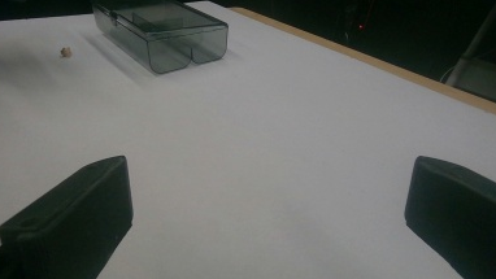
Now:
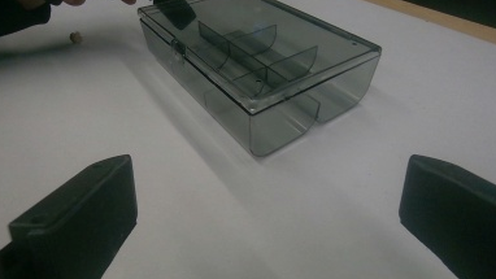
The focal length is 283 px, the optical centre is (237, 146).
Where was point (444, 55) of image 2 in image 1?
[362, 79]
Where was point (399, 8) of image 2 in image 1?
[332, 47]
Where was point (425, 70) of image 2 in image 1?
[349, 88]
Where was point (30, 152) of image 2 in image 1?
[42, 135]
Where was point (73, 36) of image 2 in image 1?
[64, 51]
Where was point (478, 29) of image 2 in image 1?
[386, 65]
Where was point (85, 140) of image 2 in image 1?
[89, 128]
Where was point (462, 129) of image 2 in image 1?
[373, 125]
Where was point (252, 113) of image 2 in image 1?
moved
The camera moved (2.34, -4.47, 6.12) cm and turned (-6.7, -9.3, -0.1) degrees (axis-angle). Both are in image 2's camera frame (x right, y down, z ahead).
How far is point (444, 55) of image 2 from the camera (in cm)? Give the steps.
In image 1: (362, 79)
Lens distortion: small
Without the rotation = (362, 79) rotated by (6.7, 9.3, 0.1) degrees = (428, 35)
Parallax in y = 35 - 55 = -20 px
Pixels from centre = 35 - 146 = -111 px
Depth = (focal length * move down - pixels from centre * move ahead) / parallax = (283 * (-4.47) - (-111) * 6.12) / (-20) = (-1265.01 - (-679.32)) / (-20) = -585.69 / (-20) = 29.3 cm
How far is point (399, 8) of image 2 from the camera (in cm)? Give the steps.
In image 1: (332, 47)
Lens distortion: small
Without the rotation = (332, 47) rotated by (6.7, 9.3, 0.1) degrees = (394, -1)
Parallax in y = -1 - 8 = -9 px, too small to triangulate
Estimated depth: about 42.7 cm
